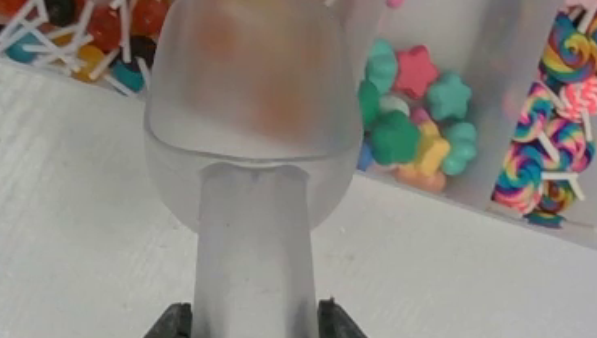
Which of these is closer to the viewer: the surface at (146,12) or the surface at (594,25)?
Pretty sure it's the surface at (146,12).
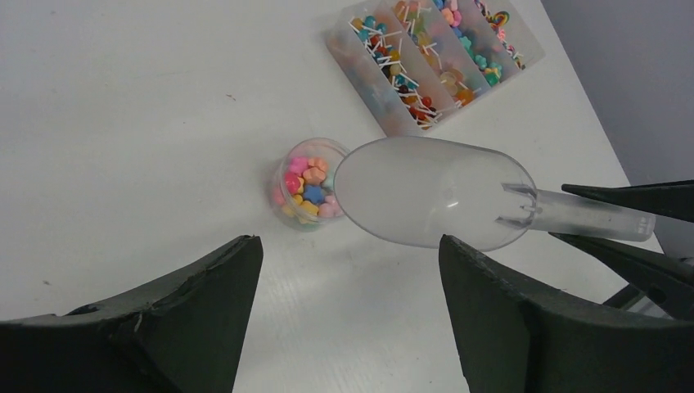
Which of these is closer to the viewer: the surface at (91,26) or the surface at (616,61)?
Pretty sure it's the surface at (91,26).
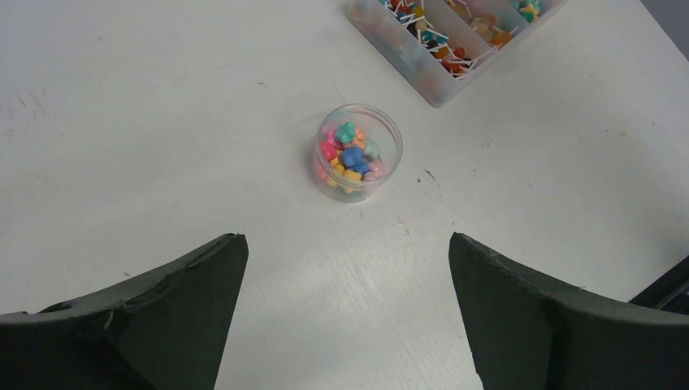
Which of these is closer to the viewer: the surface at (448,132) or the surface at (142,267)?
Pretty sure it's the surface at (142,267).
